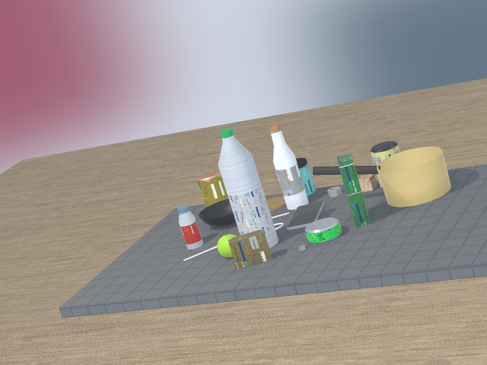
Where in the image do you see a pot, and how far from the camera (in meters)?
[409, 181], 3.154 meters

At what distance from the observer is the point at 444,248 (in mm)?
2847

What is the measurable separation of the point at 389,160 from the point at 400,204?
152mm

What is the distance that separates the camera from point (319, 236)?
3107 millimetres

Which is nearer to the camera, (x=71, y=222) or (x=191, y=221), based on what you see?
(x=191, y=221)

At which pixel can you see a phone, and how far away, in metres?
(305, 215), 3.326 metres

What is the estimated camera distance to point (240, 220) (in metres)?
3.18

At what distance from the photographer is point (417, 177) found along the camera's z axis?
3.15 m

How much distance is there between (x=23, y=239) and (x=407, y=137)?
7.527ft

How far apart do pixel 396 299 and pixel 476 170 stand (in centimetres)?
180.7

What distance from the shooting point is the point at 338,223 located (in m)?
3.13

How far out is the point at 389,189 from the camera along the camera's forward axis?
10.486ft

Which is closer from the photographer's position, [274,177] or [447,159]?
[447,159]

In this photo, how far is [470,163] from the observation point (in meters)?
6.37

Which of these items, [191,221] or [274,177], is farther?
[274,177]

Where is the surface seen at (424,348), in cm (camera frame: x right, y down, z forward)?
(63.9, 58.8, 454.7)

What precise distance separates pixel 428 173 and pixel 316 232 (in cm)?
31.5

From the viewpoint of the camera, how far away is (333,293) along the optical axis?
5.29m

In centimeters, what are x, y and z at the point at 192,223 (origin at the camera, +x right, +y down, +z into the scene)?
(-13.4, 10.8, 334.7)
